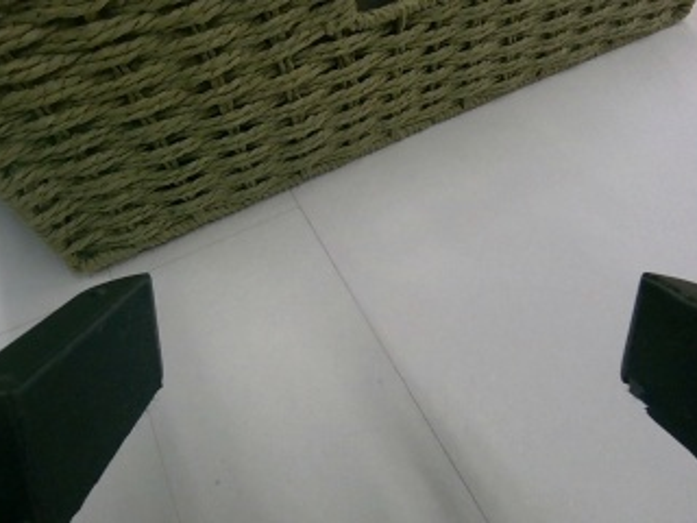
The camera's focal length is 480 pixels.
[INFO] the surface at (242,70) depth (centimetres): 17.6
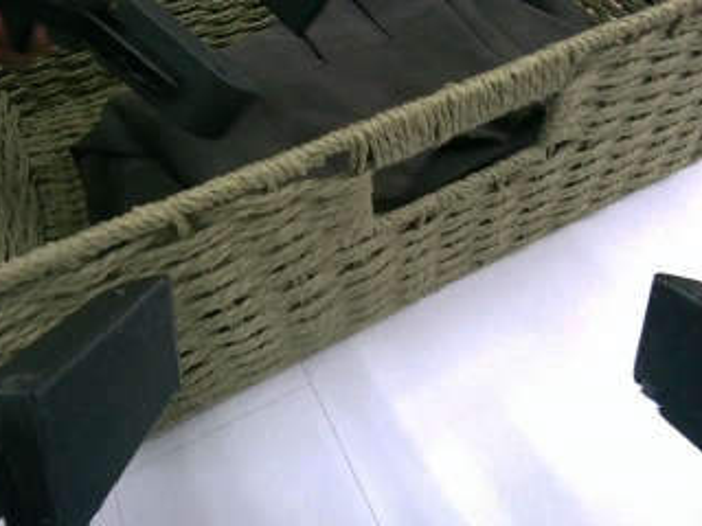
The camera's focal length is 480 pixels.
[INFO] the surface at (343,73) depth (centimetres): 28.7
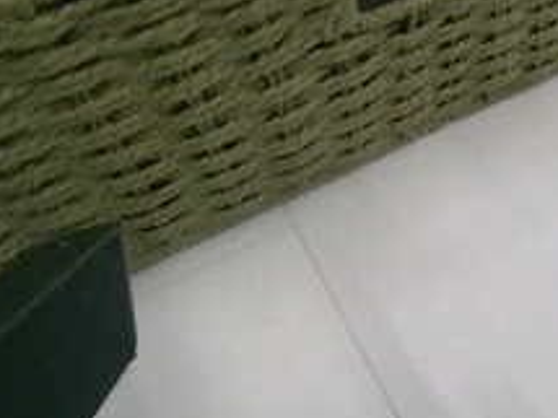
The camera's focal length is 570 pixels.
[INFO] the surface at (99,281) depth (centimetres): 8.3
